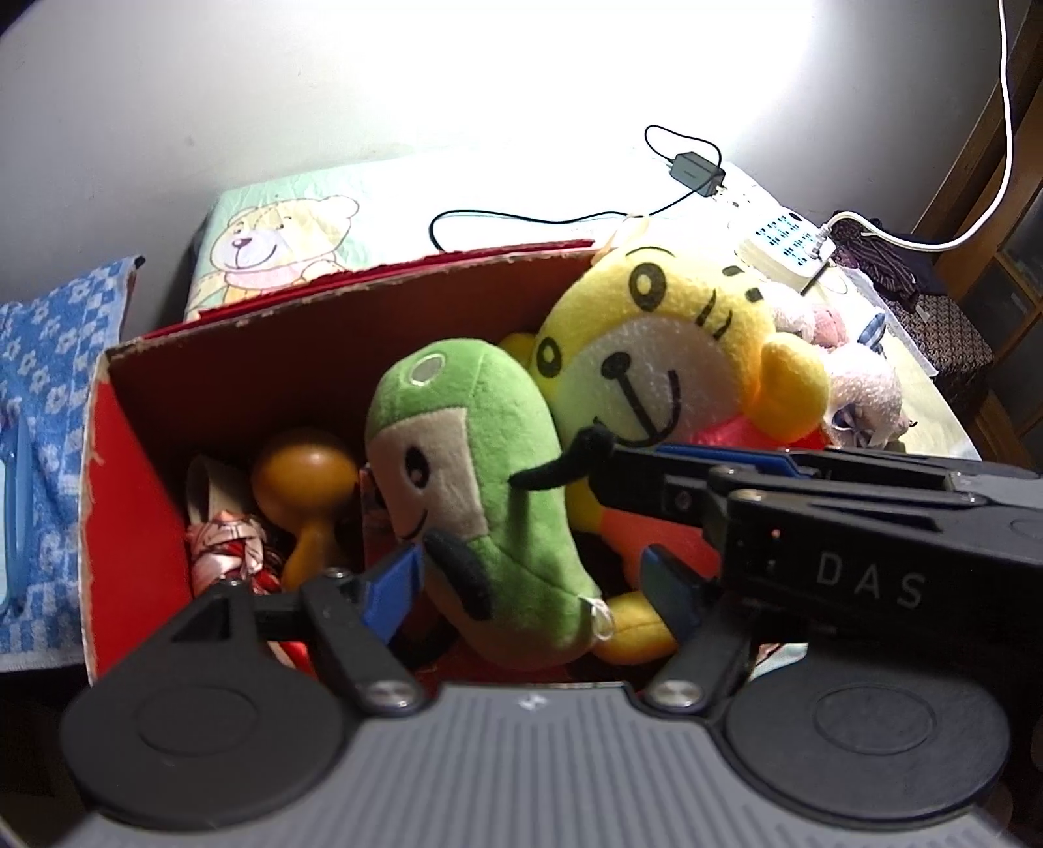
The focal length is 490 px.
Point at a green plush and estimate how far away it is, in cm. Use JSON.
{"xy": [482, 483], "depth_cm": 15.7}
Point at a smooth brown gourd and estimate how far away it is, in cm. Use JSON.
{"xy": [306, 483], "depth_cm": 21.0}
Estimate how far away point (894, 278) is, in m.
0.781
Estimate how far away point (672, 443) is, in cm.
18.0
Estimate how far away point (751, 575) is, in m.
0.081
